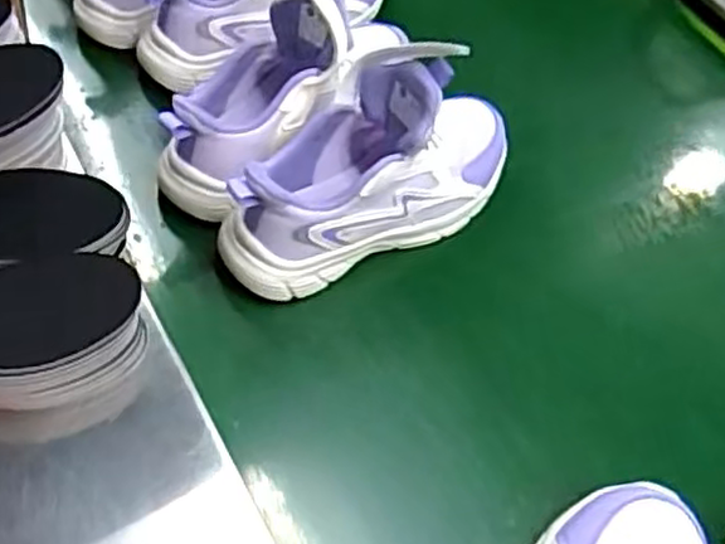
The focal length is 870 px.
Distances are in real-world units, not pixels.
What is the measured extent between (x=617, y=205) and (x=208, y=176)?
30.9 centimetres

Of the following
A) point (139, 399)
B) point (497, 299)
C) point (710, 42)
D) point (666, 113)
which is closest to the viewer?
point (139, 399)

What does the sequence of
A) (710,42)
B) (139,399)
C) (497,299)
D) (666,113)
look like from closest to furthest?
(139,399) < (497,299) < (666,113) < (710,42)

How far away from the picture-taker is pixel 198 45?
2.213 feet

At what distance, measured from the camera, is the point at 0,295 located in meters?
0.492

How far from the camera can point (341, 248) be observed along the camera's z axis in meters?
0.601

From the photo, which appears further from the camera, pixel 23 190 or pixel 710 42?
pixel 710 42

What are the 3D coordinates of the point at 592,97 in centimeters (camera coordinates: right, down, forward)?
(18.1, -14.4, 75.6)

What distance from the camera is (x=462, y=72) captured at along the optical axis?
0.756 m

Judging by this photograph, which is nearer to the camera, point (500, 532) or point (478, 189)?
point (500, 532)

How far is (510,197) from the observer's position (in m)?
0.702

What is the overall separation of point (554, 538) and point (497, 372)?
0.389 feet

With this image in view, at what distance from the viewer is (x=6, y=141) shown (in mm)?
529

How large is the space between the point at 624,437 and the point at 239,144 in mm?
312

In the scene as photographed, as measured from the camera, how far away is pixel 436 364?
0.612 meters

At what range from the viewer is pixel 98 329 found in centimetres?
48.5

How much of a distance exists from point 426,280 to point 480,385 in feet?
0.284

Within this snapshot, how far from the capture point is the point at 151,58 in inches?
26.60

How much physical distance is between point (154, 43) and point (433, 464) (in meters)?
0.378

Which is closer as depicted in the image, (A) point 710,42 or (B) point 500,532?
(B) point 500,532

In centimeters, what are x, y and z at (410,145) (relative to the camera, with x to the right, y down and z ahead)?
(2.8, -8.2, 57.5)

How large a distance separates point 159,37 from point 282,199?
0.209m

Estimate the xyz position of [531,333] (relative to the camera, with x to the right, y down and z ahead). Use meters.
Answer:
(0.112, 0.041, 0.635)
